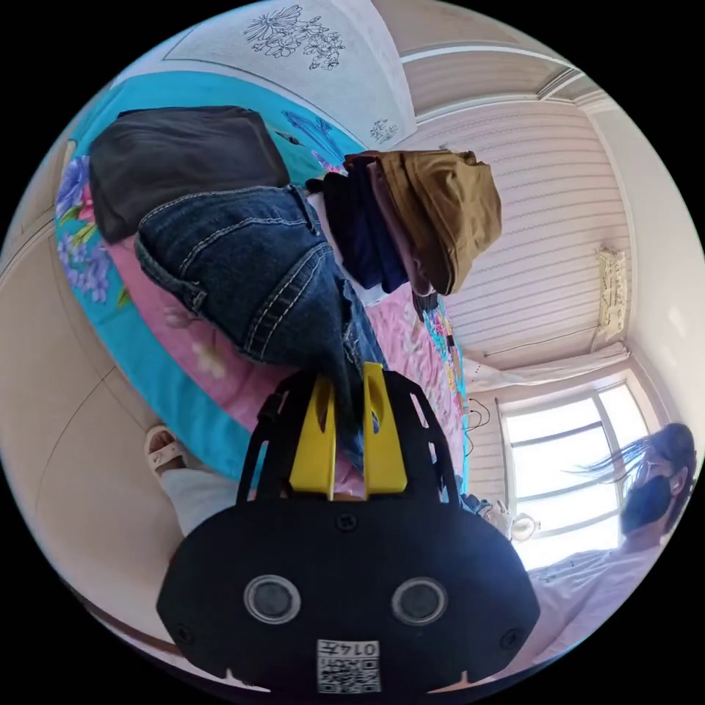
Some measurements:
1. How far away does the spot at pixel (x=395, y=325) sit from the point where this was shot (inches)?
23.9 in.
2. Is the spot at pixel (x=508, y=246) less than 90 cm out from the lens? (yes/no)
No.
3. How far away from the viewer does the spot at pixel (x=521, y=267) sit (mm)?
1503 mm.
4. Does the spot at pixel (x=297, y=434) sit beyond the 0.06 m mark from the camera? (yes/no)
Yes.
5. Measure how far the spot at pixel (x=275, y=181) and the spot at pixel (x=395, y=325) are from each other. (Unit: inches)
18.8 in.
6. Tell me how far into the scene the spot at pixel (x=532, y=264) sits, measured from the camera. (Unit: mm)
1430 mm.
